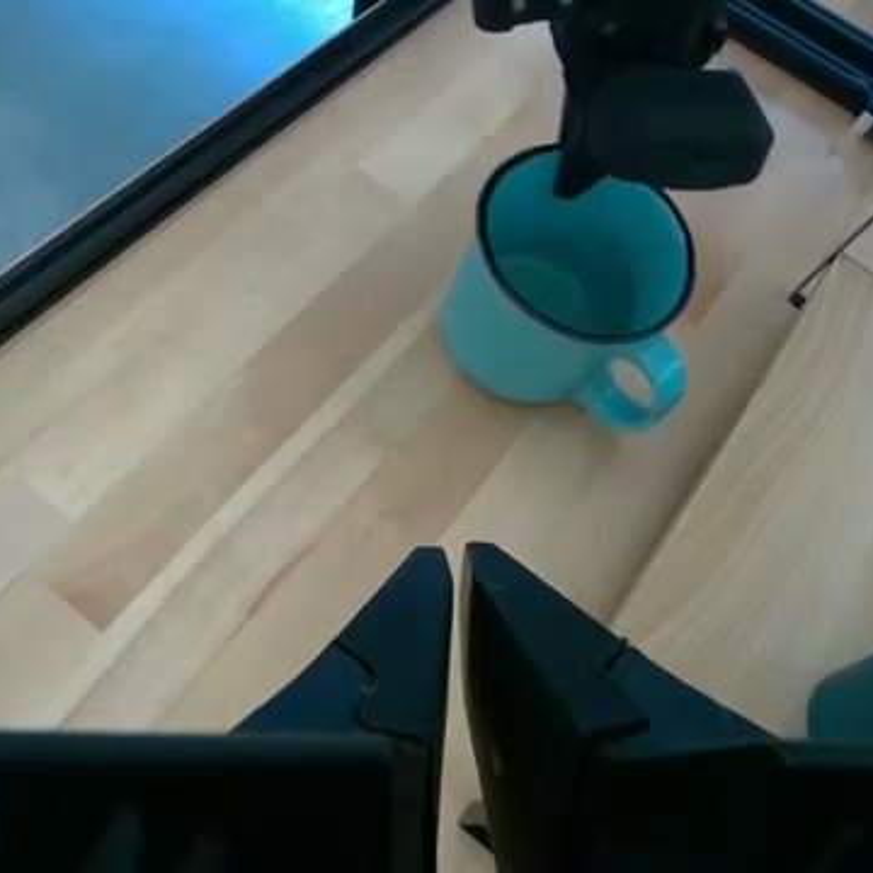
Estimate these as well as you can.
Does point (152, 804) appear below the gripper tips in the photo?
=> Yes.
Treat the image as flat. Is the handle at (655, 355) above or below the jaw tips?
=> In the image, the handle at (655, 355) is above the jaw tips.
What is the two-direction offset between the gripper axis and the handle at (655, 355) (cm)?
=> Shift 12.1 centimeters to the right and 3.4 centimeters down.
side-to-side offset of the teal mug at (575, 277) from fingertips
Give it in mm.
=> Around 95 millimeters to the right.
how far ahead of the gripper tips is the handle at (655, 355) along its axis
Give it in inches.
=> The handle at (655, 355) is 10.9 inches ahead.
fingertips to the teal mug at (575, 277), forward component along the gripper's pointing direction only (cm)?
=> Approximately 34.8 centimeters.
